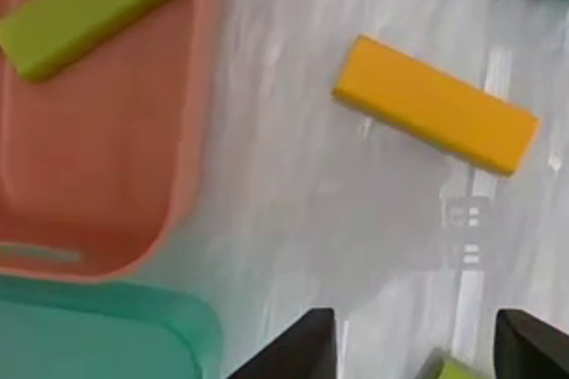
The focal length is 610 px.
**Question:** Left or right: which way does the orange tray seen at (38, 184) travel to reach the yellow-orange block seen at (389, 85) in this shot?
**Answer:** Right

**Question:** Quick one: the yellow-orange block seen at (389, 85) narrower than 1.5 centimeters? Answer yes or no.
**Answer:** No

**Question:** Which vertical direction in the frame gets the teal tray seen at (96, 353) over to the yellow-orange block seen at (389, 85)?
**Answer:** Up

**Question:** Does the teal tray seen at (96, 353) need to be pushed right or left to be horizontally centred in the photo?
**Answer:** Right

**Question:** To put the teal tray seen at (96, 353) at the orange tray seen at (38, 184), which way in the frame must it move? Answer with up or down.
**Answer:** Up

